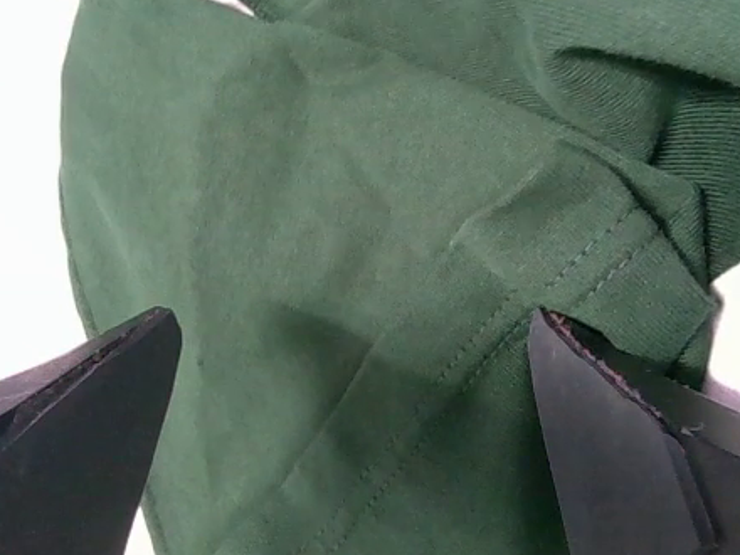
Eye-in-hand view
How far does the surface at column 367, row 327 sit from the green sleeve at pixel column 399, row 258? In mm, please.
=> 19 mm
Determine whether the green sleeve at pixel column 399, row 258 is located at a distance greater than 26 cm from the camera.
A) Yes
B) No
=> B
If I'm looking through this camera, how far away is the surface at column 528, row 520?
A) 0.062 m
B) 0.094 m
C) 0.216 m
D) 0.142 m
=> D
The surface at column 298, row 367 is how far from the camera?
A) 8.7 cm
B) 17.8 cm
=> B
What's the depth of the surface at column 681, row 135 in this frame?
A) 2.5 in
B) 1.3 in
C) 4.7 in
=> C
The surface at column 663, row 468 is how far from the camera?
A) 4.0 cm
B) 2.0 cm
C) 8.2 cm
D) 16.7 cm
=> C
